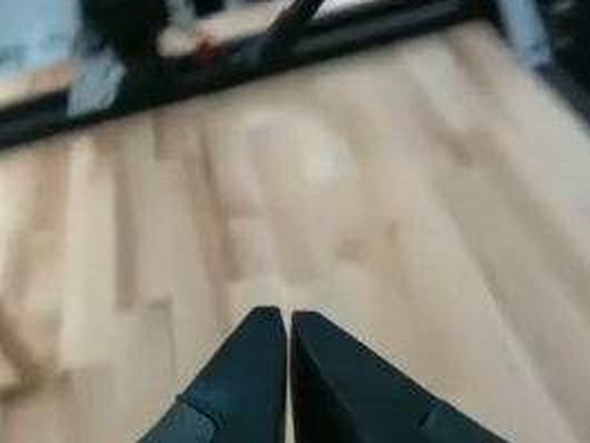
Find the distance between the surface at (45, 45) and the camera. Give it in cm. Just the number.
279.0
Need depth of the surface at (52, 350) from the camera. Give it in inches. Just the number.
20.7
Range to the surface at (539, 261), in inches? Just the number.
20.5
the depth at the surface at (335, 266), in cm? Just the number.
54.7
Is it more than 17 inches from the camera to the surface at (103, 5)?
yes
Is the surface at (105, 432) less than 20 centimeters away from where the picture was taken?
no
